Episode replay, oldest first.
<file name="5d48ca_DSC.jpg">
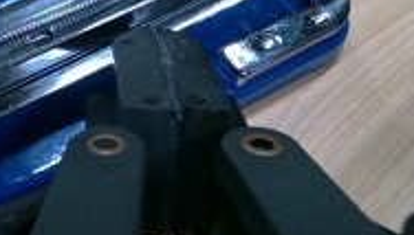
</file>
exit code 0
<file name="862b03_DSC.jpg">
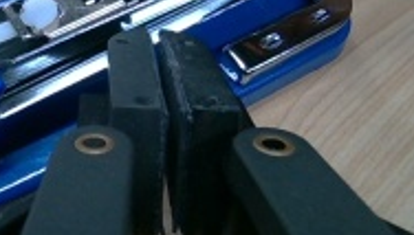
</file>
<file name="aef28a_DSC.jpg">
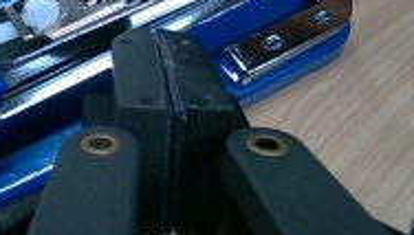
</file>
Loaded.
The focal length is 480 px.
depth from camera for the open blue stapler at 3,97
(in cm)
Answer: 8.9 cm
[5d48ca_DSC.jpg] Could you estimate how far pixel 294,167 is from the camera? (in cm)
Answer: 6.9 cm
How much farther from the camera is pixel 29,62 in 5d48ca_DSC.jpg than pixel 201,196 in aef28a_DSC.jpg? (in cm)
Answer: 3.0 cm
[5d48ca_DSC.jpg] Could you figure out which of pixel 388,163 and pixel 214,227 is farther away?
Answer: pixel 388,163
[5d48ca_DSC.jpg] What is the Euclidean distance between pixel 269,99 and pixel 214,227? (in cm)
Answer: 6.0 cm
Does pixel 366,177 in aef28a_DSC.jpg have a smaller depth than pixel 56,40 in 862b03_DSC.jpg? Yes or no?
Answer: no
